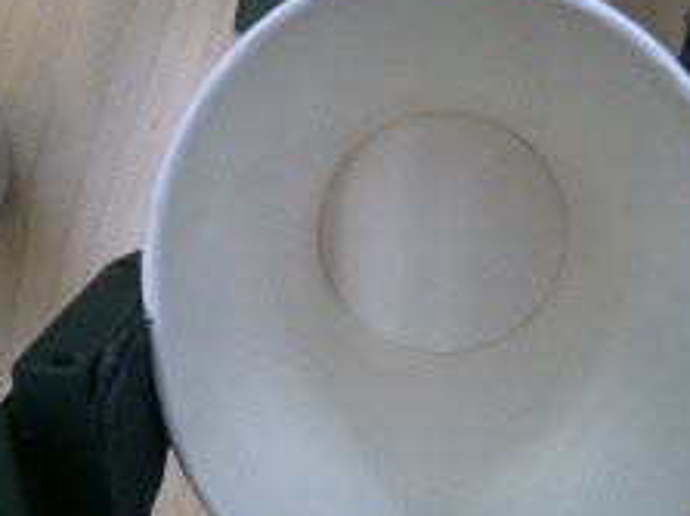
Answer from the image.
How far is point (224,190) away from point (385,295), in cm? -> ~4.8 centimetres
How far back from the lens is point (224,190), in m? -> ~0.088 metres
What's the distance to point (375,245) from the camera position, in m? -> ~0.124 metres
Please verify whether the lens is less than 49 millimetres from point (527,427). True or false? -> false
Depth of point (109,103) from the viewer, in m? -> ~0.213 metres
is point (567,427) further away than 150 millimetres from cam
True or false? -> false
